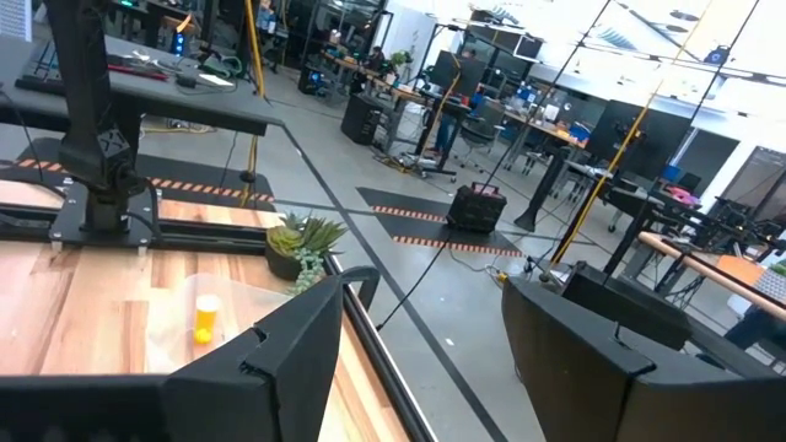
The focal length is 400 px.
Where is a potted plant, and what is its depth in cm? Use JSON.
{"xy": [301, 240], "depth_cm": 70.2}
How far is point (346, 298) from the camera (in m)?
0.703
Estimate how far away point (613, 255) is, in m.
2.839
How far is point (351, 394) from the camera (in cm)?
53.9
